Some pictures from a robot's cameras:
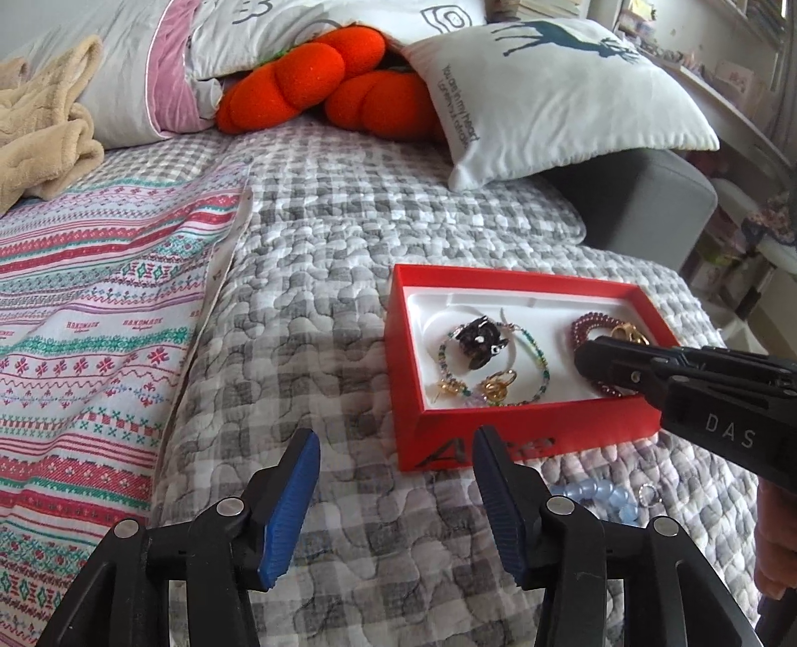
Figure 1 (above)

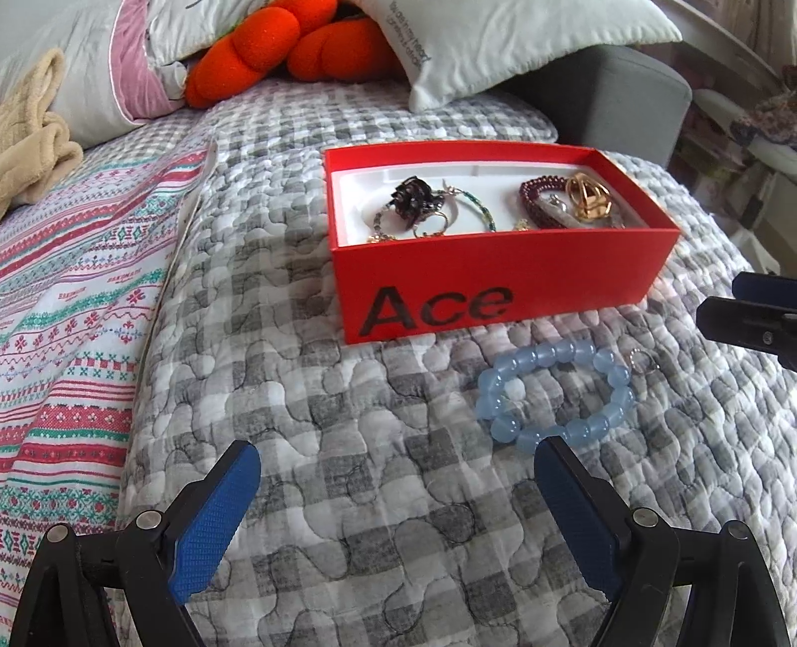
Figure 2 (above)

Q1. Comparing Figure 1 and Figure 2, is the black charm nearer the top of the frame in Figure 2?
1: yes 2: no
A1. 1: yes

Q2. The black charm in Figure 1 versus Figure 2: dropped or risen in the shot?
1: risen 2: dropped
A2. 2: dropped

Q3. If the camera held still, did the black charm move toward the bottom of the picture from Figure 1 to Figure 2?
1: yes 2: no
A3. 2: no

